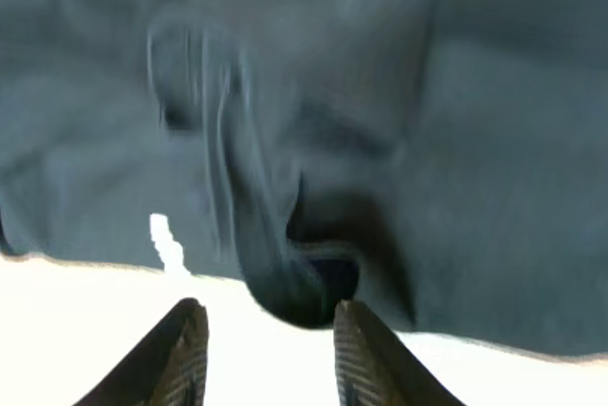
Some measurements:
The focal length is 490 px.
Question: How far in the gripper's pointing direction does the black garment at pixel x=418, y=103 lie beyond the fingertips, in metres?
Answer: ~0.117 m

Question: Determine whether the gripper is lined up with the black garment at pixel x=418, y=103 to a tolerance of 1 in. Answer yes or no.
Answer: No

